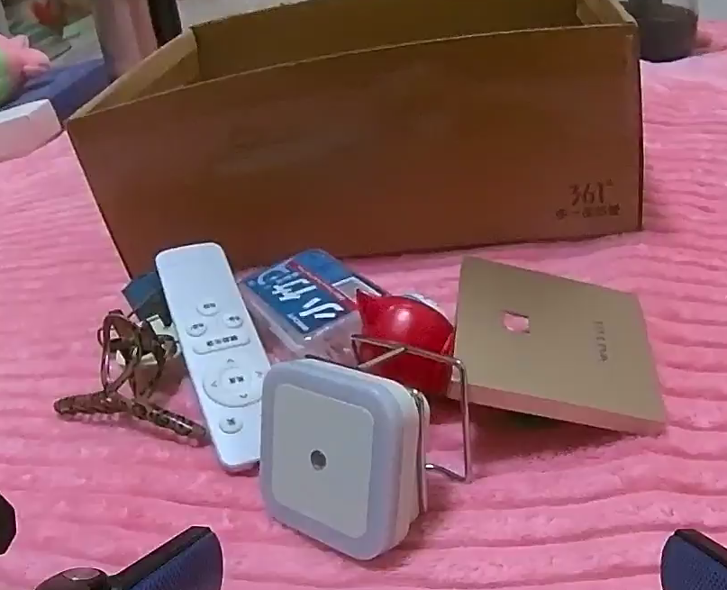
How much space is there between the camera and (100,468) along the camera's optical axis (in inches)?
11.76

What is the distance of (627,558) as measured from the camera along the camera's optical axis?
20.8 centimetres

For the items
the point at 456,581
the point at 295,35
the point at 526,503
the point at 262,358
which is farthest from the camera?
the point at 295,35

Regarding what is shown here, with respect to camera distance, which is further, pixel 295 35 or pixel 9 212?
pixel 9 212

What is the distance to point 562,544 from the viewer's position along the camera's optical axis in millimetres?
221

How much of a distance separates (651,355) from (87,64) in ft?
3.309

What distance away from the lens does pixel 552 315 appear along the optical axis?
286 mm

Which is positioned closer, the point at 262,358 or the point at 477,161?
the point at 262,358

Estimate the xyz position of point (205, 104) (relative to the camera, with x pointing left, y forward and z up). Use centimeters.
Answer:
(8.9, 36.3, 10.7)

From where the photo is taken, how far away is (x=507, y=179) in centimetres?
36.8

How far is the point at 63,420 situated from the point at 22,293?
0.619ft

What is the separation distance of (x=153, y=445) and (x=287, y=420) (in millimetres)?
96

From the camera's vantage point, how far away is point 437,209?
15.13 inches

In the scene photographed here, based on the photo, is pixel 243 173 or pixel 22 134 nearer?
pixel 243 173

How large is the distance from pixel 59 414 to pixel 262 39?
353 millimetres

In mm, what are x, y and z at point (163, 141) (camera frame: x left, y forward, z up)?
(119, 381, 91)

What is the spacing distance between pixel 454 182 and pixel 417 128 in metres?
0.038

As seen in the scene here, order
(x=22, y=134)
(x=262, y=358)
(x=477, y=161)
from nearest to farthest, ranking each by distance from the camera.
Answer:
(x=262, y=358) → (x=477, y=161) → (x=22, y=134)

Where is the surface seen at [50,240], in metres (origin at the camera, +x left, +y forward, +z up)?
(0.278, 0.554, 0.053)

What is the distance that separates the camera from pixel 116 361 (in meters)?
0.380

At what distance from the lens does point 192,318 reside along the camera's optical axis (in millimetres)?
335

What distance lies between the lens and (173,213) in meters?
0.410

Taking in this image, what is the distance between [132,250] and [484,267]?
0.244 m
